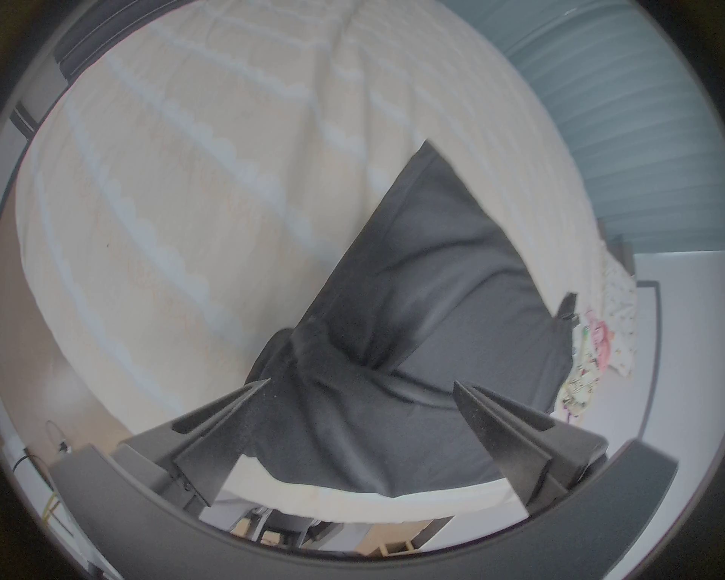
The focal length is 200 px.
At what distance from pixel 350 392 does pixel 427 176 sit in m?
0.18

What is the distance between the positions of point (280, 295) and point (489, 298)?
0.20m

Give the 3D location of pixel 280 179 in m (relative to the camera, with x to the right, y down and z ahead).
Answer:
(-0.054, -0.075, 0.115)

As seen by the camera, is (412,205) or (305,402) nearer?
(305,402)

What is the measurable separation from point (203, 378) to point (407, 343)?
0.15m

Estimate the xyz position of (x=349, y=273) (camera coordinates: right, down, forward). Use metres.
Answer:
(-0.008, -0.011, 0.132)

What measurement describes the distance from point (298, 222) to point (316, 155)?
0.06 meters

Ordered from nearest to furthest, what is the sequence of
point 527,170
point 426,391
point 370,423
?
point 370,423 → point 426,391 → point 527,170

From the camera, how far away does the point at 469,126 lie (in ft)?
0.63

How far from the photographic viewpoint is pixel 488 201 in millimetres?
197

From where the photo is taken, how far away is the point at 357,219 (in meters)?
0.14

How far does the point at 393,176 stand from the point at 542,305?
30.9 centimetres

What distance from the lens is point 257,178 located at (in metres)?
0.11

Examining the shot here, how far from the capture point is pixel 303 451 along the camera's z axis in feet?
0.39

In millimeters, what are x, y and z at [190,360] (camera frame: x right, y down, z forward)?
(-111, 45, 98)

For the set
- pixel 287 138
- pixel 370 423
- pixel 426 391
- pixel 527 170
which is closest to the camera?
pixel 287 138

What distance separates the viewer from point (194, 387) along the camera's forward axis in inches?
3.88

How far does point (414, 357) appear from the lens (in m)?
0.15

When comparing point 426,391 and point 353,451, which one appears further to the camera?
point 426,391

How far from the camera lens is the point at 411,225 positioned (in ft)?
0.47

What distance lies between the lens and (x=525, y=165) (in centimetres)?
25.1

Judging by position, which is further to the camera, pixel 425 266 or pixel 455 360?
pixel 455 360

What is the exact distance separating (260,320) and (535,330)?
36.6 cm
